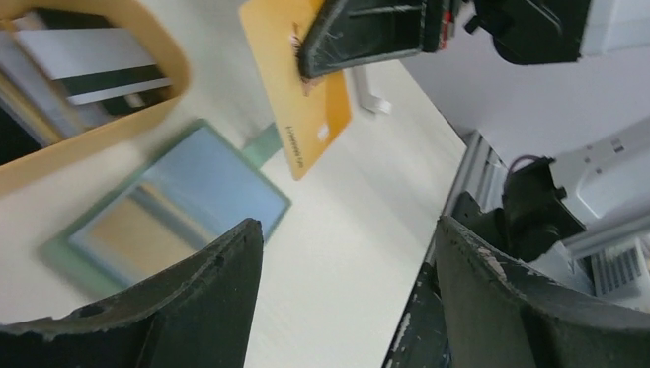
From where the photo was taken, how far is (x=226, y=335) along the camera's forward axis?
0.11 metres

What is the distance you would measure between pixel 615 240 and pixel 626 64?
315 mm

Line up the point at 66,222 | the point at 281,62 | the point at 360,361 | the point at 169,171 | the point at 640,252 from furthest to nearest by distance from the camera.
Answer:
the point at 640,252 → the point at 360,361 → the point at 169,171 → the point at 66,222 → the point at 281,62

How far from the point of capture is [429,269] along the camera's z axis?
469mm

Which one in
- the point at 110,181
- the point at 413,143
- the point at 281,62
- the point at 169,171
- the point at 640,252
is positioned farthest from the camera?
the point at 640,252

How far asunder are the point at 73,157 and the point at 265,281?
151mm

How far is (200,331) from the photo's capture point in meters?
0.09

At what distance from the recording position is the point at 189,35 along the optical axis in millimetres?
393

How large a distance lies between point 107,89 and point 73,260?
0.11m

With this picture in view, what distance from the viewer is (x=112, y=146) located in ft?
0.97

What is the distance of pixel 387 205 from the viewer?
475mm

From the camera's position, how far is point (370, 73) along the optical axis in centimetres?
56.6

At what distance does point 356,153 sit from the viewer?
479 mm

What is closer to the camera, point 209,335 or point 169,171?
point 209,335

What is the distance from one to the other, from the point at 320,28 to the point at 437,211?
405 millimetres

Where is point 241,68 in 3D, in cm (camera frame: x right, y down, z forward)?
(-8.0, -11.2, 41.8)

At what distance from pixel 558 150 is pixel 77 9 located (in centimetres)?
72.8

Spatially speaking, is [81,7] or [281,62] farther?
[81,7]

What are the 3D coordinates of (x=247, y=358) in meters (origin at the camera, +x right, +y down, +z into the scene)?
(-0.051, 0.115, 0.289)

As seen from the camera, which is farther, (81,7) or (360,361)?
(360,361)

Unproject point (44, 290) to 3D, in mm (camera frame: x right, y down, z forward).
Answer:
(-147, 56, 235)

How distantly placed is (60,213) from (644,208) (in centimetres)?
83.2

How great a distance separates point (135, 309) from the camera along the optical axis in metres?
0.08
